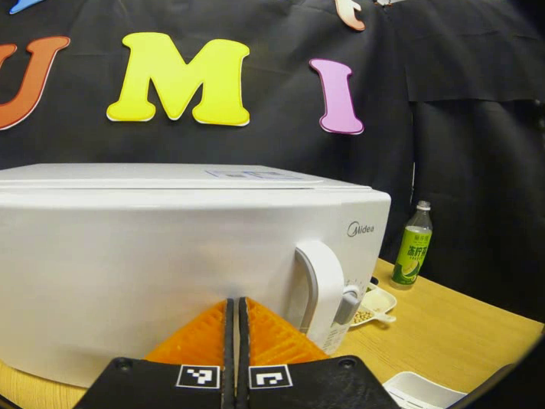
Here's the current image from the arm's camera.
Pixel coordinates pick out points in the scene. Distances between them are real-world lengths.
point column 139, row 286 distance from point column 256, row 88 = 588 millimeters
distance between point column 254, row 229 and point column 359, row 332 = 305 millimeters
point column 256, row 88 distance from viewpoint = 555 millimeters
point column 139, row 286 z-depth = 108 millimeters
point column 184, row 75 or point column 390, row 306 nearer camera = point column 390, row 306
